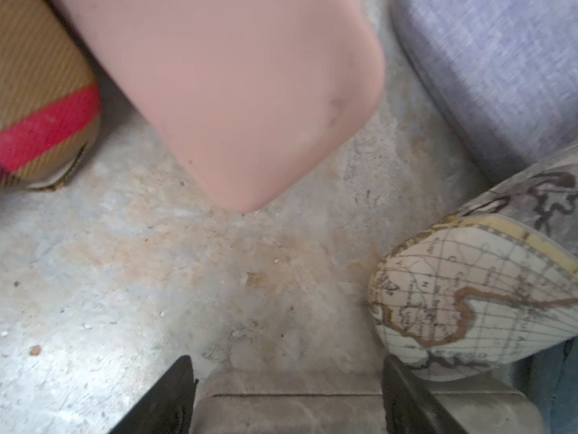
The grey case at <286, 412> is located 13 mm from the end effector's fingertips.
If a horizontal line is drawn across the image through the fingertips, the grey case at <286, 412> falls below it.
